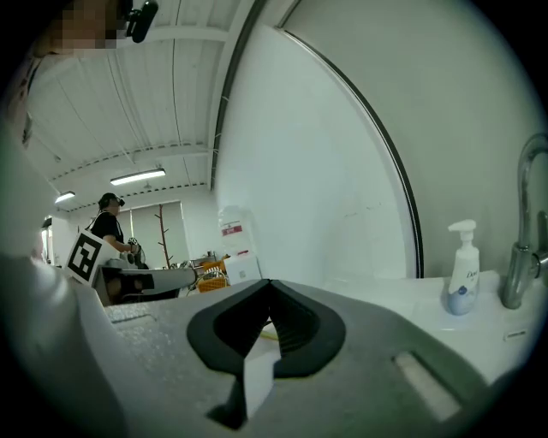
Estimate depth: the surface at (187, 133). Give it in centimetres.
169.3 centimetres
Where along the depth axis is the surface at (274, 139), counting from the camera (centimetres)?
60.7 centimetres
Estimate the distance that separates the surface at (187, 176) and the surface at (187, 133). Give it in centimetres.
152.1 centimetres
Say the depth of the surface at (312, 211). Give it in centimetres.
48.5 centimetres
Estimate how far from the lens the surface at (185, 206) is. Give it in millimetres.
3388 millimetres
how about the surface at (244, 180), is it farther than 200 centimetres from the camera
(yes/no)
No
